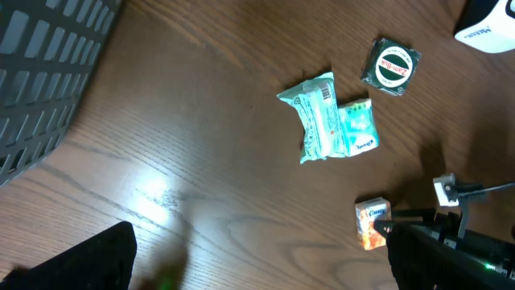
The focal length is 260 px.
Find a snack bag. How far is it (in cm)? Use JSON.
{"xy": [310, 97], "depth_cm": 34.5}
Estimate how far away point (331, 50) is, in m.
0.37
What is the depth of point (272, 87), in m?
0.37
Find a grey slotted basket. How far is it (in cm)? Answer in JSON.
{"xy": [54, 31], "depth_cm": 20.0}
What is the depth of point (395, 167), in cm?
43.2
